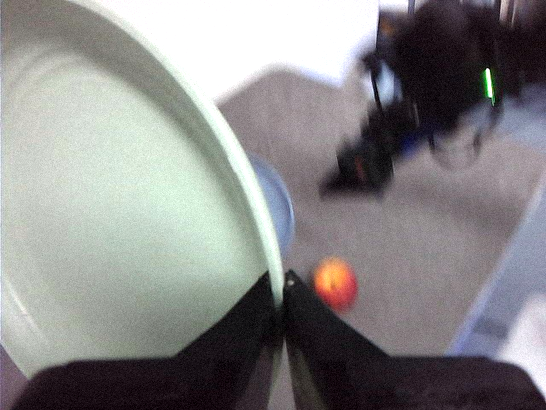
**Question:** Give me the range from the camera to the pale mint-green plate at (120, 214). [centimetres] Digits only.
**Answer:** 16.1

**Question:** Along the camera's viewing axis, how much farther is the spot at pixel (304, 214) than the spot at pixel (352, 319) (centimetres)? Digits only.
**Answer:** 16.6

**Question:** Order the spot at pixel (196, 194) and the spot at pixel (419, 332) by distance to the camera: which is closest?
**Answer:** spot at pixel (196, 194)

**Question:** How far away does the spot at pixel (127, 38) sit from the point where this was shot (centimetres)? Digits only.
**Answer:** 13.7

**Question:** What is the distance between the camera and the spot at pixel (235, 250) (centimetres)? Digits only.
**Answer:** 14.7

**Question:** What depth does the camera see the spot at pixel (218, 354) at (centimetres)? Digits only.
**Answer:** 8.0

